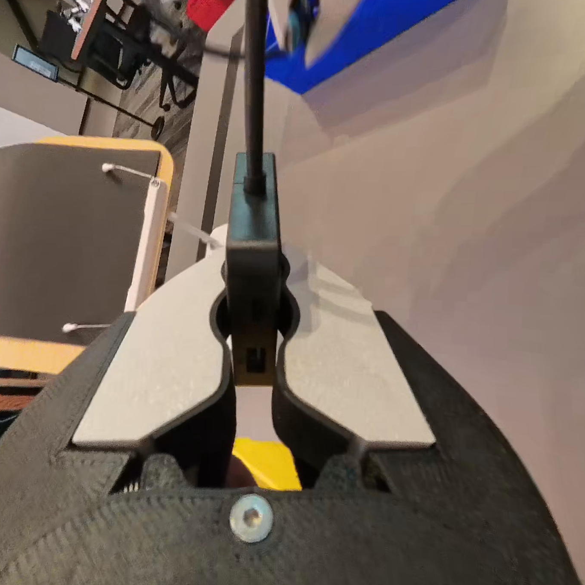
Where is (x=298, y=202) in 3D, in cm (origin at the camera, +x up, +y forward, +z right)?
(13.1, 50.2, 0.6)

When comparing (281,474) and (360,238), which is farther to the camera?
(360,238)

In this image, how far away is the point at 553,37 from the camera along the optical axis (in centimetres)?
31.5

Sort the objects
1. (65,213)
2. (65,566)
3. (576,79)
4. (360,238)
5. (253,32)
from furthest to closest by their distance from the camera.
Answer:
1. (65,213)
2. (360,238)
3. (576,79)
4. (253,32)
5. (65,566)

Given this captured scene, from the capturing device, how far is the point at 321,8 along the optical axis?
0.206 m

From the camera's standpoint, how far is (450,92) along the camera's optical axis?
37.0cm

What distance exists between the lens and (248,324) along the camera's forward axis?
94mm

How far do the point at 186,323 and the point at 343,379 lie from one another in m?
0.041

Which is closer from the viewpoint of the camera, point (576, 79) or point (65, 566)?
point (65, 566)

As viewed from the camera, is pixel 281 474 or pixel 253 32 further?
pixel 281 474

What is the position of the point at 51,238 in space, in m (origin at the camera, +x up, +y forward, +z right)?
(0.076, 0.448, -0.340)

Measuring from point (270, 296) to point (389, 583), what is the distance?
59mm

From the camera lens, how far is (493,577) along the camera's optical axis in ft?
0.158

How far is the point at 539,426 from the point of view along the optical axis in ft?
0.901

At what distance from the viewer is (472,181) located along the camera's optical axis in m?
0.338

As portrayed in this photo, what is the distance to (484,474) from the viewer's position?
0.207 feet

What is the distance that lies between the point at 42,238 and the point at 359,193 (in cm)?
43.6

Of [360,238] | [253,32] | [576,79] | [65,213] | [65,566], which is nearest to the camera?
[65,566]

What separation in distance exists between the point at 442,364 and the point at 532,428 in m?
0.074

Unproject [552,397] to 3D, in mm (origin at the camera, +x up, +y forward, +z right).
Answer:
(-74, 272, 183)

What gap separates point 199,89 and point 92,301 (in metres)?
0.683

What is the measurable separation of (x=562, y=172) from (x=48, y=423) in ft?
1.195

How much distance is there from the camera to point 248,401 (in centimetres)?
49.6
